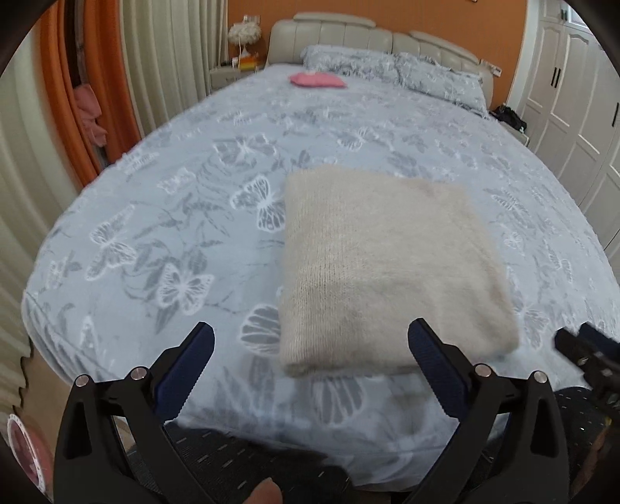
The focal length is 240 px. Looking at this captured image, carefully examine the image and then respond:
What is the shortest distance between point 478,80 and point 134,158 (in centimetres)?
211.0

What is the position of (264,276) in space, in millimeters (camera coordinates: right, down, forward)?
(-47, 26, 251)

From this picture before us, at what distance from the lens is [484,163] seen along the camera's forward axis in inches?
20.73

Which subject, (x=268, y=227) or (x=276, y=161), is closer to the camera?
(x=268, y=227)

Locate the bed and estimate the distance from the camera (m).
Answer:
(174,217), 0.299 m

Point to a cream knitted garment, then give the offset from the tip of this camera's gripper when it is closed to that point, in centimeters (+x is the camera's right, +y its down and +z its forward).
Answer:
[384,271], offset (5.9, -2.0, 4.8)

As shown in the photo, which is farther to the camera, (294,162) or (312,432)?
(294,162)

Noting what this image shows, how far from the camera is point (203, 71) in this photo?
4.448ft

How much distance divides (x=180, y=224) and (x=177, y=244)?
1.43 inches

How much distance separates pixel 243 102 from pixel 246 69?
125.0 cm

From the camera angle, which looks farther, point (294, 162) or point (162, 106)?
point (162, 106)

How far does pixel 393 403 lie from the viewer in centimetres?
17.3

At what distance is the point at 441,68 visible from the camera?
107.9 centimetres

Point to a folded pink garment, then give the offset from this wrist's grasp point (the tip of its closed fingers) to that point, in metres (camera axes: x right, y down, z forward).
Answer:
(316, 80), offset (0.032, -0.773, 0.699)

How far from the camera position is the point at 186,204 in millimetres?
317

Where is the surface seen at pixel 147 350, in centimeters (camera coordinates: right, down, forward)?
(-16.3, 9.9, 18.6)

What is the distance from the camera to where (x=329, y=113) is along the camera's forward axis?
0.60 meters

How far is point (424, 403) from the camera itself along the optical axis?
171 mm

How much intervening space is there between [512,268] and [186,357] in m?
0.43

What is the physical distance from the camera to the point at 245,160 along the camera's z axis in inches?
15.75
